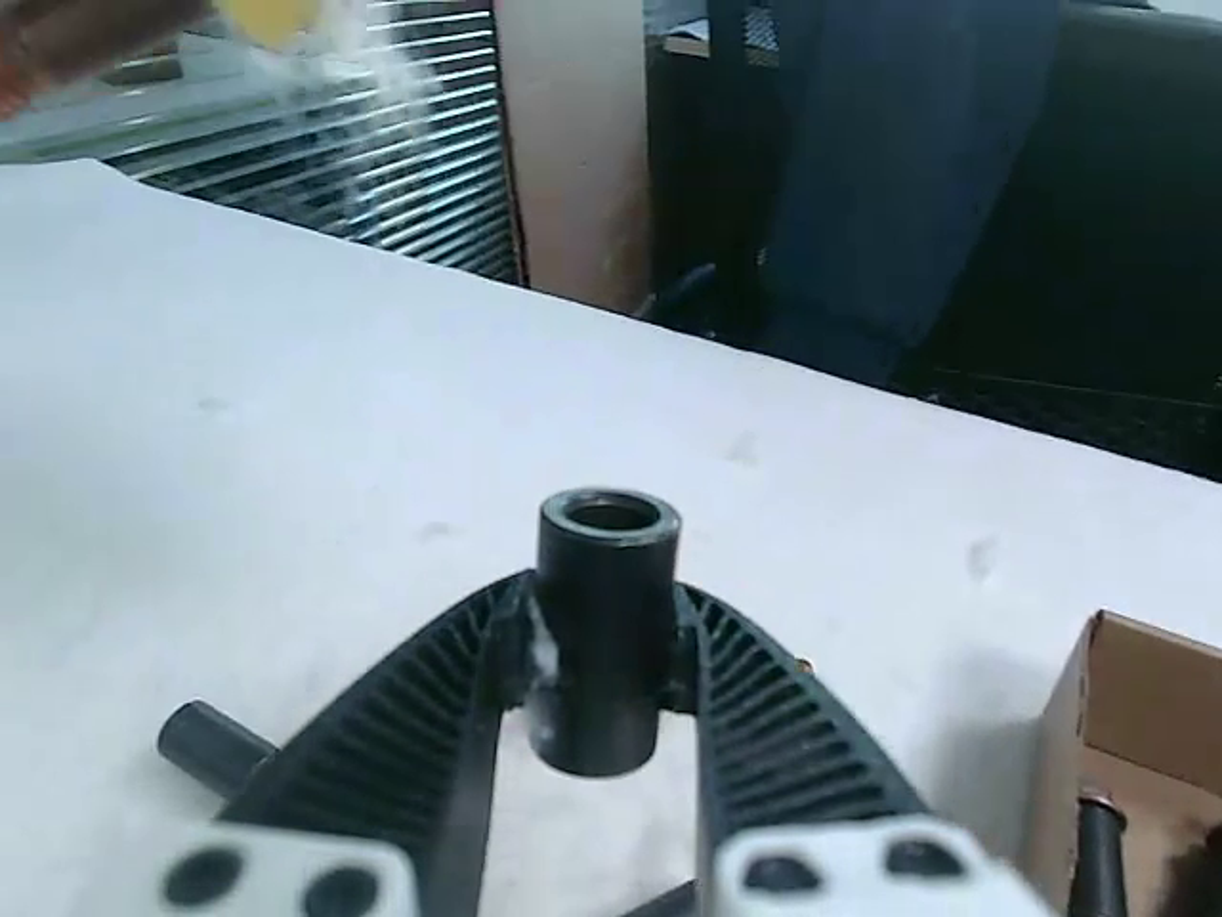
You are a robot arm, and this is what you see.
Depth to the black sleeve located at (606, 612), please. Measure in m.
Around 0.115 meters.
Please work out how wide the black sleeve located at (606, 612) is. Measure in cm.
Around 2.0 centimeters.
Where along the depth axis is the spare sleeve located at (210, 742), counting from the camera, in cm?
Around 23.5 centimeters.
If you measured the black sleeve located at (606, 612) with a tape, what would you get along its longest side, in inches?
Around 1.6 inches.
